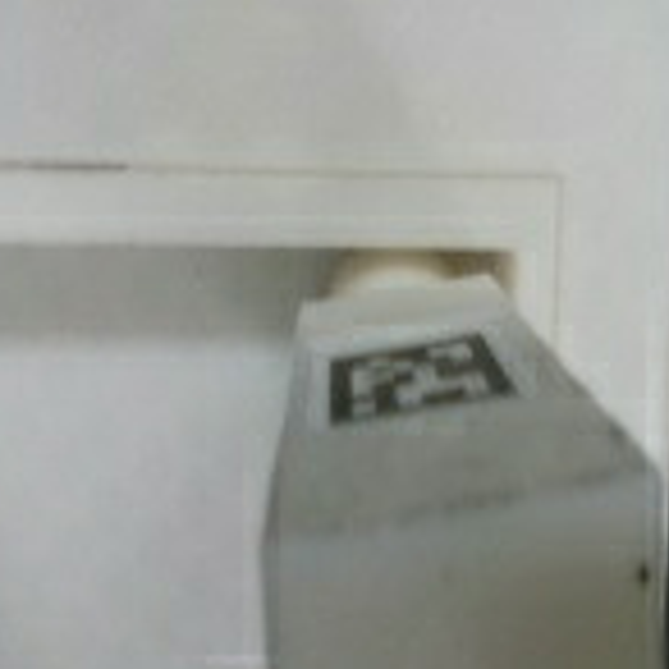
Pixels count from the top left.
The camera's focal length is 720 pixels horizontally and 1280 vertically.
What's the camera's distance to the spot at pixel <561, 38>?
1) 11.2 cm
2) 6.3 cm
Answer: 1)
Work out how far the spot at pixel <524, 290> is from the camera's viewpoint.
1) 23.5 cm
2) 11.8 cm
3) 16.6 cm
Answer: 2)
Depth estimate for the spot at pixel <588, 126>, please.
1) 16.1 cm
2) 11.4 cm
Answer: 2)
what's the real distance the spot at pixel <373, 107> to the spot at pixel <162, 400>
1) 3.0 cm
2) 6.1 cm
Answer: 2)
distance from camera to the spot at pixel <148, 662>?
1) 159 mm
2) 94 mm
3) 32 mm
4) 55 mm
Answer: 1)
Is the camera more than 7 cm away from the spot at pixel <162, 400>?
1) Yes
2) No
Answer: 1)
